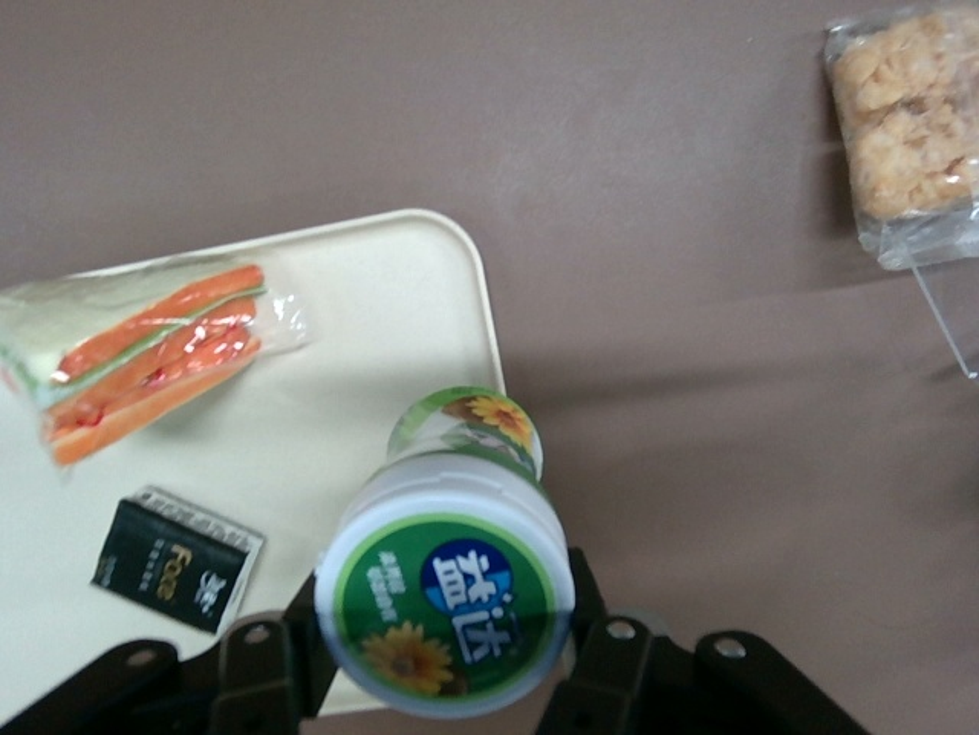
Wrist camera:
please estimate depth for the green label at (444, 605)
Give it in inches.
Depth: 4.7 inches.

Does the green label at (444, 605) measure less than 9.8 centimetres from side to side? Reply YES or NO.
YES.

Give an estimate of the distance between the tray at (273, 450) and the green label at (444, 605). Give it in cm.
approx 23.0 centimetres

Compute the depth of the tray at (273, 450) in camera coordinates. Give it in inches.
The depth is 12.7 inches.

